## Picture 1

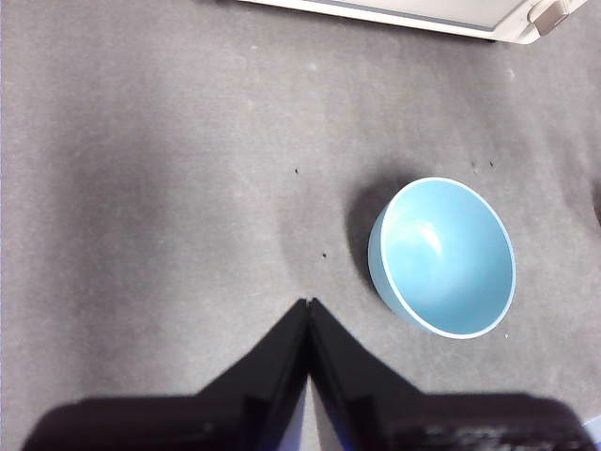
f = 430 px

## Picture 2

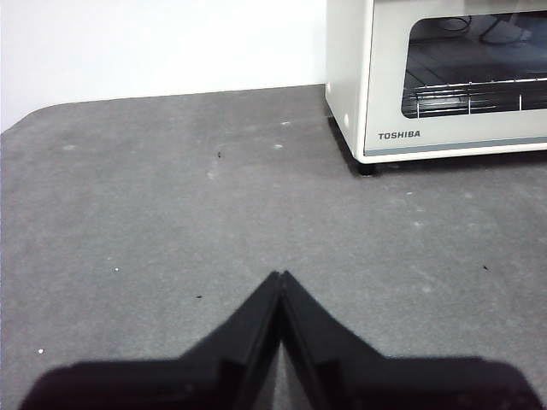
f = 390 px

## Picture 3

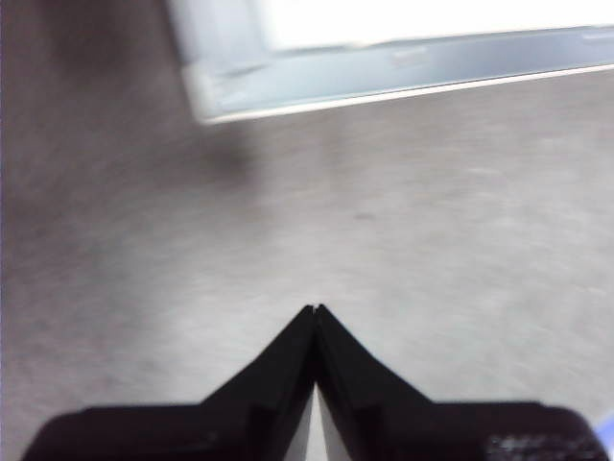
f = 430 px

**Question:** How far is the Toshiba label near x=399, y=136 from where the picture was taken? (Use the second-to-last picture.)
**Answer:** Around 38.2 centimetres.

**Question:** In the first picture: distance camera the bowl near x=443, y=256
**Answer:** The bowl near x=443, y=256 sits about 36.7 centimetres away.

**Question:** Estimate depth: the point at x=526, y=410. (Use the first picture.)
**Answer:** Maybe 5.4 centimetres.

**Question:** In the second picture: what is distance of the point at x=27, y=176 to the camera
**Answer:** It's 46.3 centimetres away.

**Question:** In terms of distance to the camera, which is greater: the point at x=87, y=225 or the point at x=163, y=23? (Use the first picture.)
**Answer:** The point at x=163, y=23 is deeper.

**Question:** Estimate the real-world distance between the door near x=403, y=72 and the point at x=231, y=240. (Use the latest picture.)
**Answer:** ~9.7 centimetres

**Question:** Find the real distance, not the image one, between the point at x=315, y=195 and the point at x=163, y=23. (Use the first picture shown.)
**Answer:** That's roughly 18.2 centimetres.

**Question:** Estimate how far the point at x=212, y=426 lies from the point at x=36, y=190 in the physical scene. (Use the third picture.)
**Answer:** Straight line: 14.0 centimetres.

